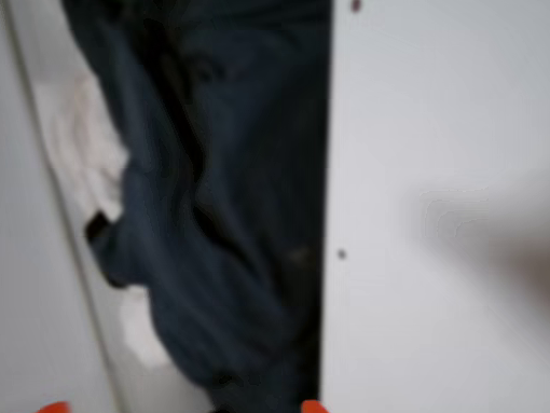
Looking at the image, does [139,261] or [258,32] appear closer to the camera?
[258,32]

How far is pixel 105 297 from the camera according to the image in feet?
4.830

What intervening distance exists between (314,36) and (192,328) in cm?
48.5

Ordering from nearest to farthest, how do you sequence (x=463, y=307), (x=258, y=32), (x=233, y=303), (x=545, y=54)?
(x=545, y=54), (x=463, y=307), (x=258, y=32), (x=233, y=303)

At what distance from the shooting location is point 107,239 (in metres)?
0.914

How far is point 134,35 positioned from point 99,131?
57.3cm

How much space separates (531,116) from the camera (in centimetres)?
17.1

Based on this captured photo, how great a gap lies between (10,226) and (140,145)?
931mm

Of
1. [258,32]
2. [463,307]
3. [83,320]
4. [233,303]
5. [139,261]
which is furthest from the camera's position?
[83,320]

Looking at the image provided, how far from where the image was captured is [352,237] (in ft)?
0.974

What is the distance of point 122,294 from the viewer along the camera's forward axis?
121.3 centimetres

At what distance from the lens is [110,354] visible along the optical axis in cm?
159.2

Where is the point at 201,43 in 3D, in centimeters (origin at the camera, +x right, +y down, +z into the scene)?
(-8.0, -17.7, 42.0)

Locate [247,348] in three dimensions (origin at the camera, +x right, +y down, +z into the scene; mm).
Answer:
(-42, 219, 565)

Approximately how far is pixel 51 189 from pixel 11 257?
274mm

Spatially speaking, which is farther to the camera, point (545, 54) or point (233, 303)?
point (233, 303)

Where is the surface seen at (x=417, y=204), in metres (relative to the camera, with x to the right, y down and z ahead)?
(0.090, -0.001, 0.235)

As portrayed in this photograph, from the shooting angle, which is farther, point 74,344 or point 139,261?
point 74,344

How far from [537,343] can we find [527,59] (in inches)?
5.36

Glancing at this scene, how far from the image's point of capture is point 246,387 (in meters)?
0.804

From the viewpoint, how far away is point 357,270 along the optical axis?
0.298 metres

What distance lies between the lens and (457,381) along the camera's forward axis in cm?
22.9

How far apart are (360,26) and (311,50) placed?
116 millimetres
